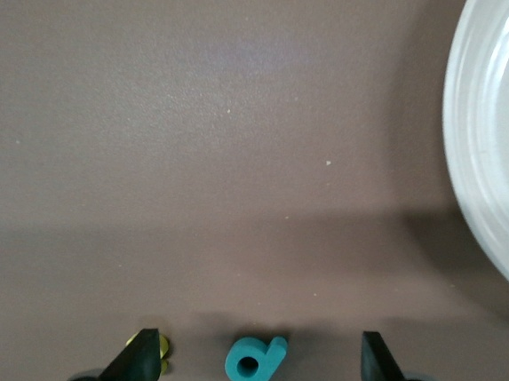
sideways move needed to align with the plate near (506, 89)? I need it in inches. right: 4.1
